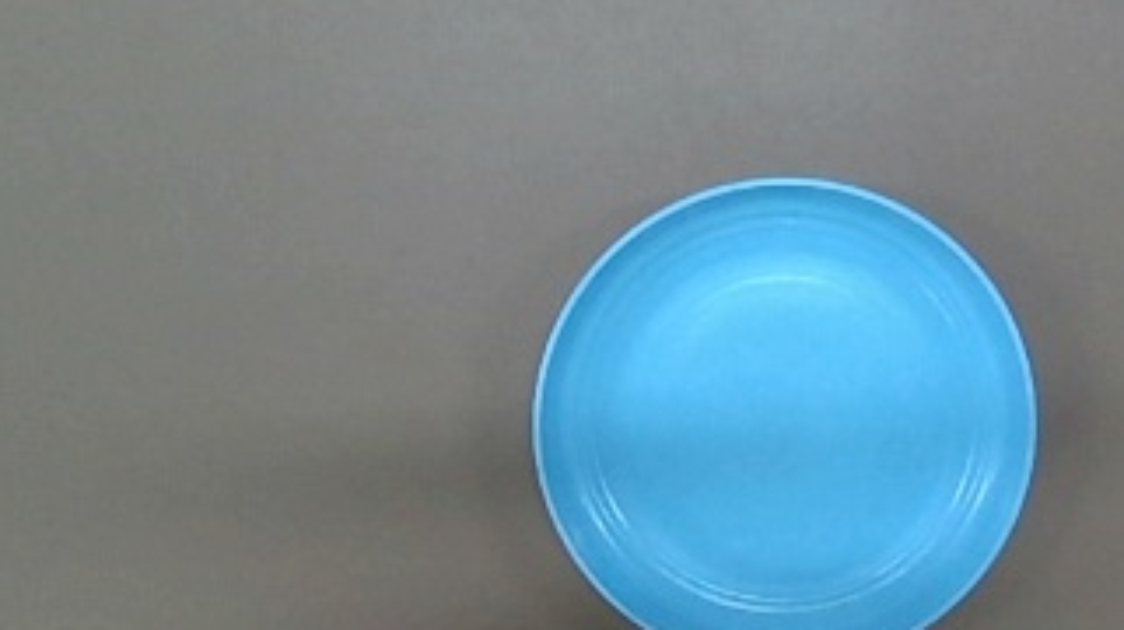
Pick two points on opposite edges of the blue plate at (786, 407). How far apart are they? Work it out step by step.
True size ≈ 19.6 cm
Opposite edges: (537, 423), (1034, 423)
Apparent size = 1034 − 537 = 497 px
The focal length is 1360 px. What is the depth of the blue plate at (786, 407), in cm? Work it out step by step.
Distance = focal length × true size ÷ apparent size = 1360 × 19.6 ÷ 497 = 53.6 cm
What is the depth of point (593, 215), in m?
0.544
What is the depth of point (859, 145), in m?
0.544
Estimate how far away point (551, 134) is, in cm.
53.9
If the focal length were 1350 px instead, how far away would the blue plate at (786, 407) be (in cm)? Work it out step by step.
Distance = focal length × true size ÷ apparent size = 1350 × 19.6 ÷ 497 = 53.2 cm
